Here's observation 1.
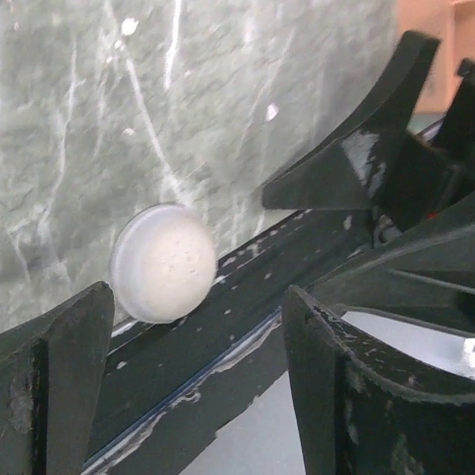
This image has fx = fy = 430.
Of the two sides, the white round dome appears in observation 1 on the left.
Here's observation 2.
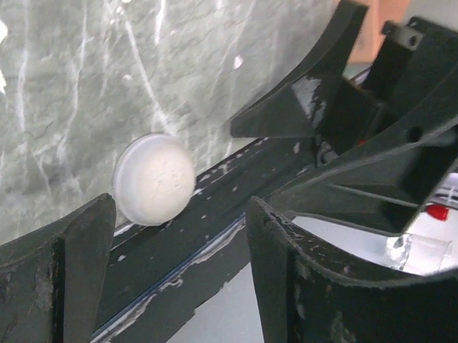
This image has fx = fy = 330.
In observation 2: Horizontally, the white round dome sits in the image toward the left.
